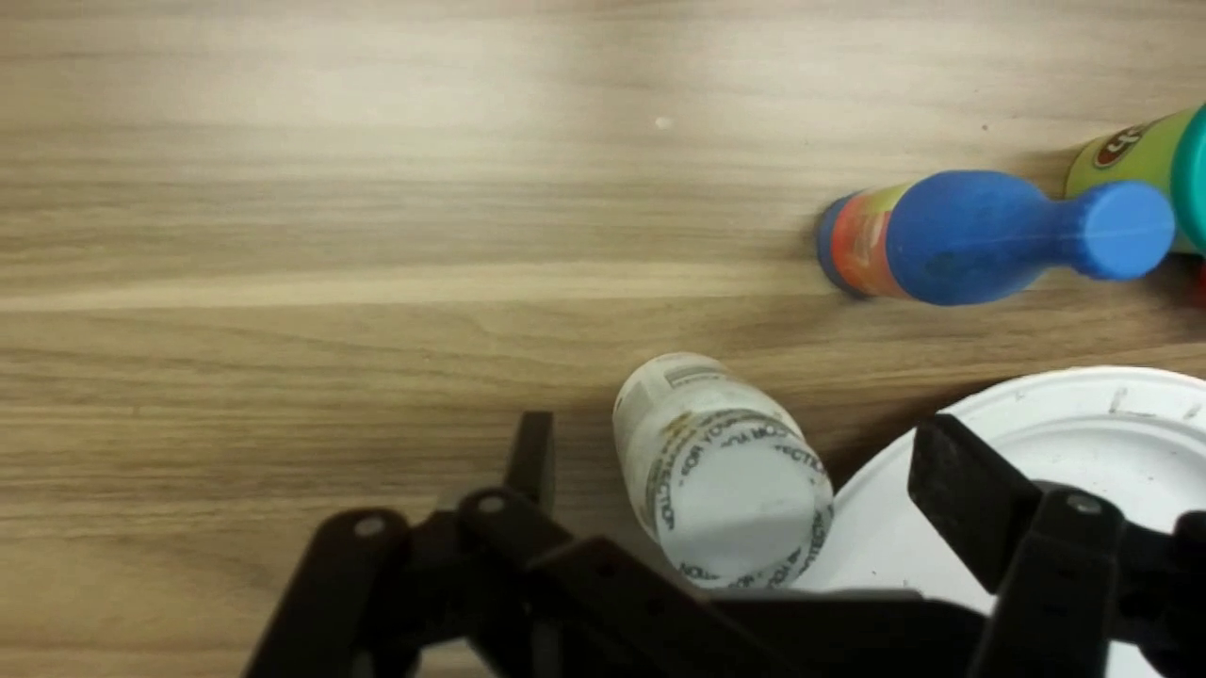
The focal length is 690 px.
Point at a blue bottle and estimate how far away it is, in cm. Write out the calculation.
Position in the image: (944, 241)
Edge pixels: (993, 171), (998, 298)
Size in pixels = √((998 - 993)² + (298 - 171)²) = 127 px
True size ≈ 2.8 cm
Distance = focal length × true size / size in pixels = 690 × 2.8 / 127 = 15.2 cm
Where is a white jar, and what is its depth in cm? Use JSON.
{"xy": [726, 478], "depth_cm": 14.6}
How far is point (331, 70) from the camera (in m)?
0.212
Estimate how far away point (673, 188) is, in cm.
22.1
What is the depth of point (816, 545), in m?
0.150
